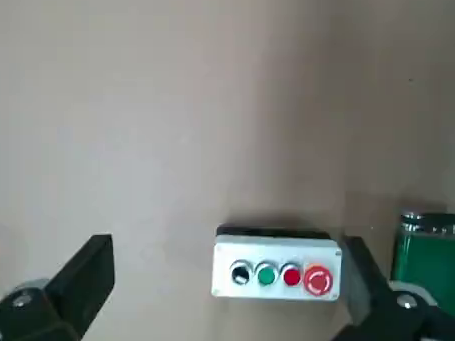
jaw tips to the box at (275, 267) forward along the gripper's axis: 0.33 m
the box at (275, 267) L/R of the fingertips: Right
